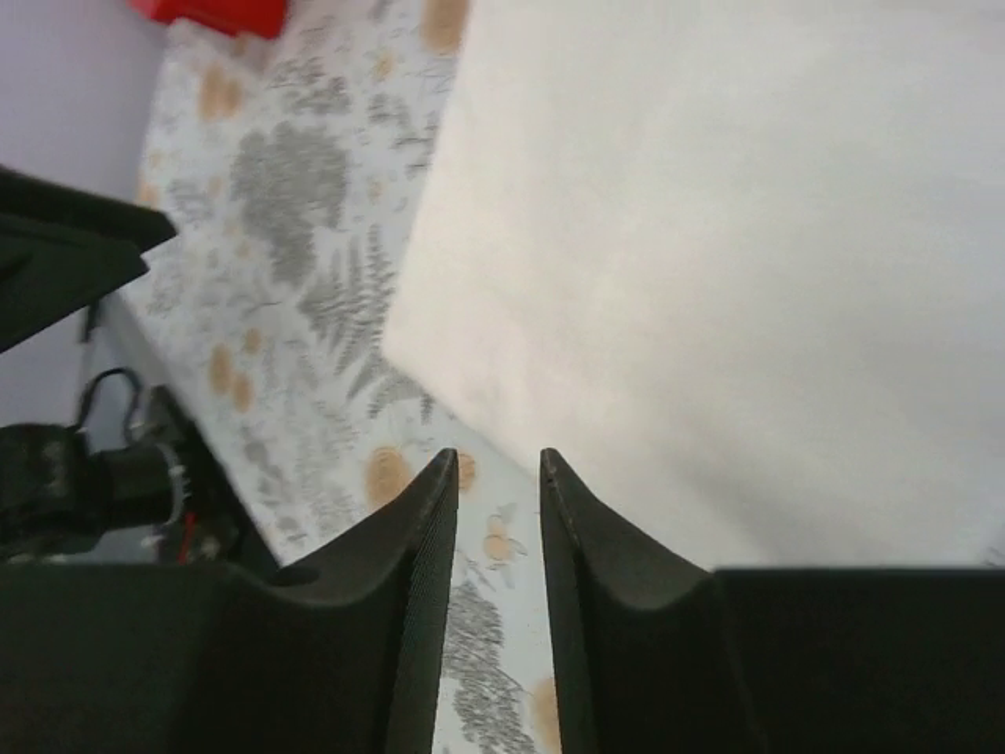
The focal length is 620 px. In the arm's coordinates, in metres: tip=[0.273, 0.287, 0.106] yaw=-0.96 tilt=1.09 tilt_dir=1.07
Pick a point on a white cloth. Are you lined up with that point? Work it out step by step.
White cloth: at (707, 263)
Spot straight below the gripper: (649, 448)
Gap right in the image ≈ 0.022 m
Gap up in the image ≈ 0.060 m
Image right, in the arm's axes = (cos(yaw), sin(yaw)) = (cos(-0.96), sin(-0.96)) = (0.574, -0.819)
Image up, in the arm's axes = (-sin(yaw), cos(yaw)) = (0.819, 0.574)
Move = gap right * image right + gap up * image up = 0.022 * (0.574, -0.819) + 0.060 * (0.819, 0.574) = (0.062, 0.016) m
New position = tip + move = (0.273, 0.287) + (0.062, 0.016) = (0.335, 0.303) m
Distance to move = sqrt(0.062^2 + 0.016^2) = 0.064 m
Lined up (within 0.02 m)? 0.064 >= 0.02, so no
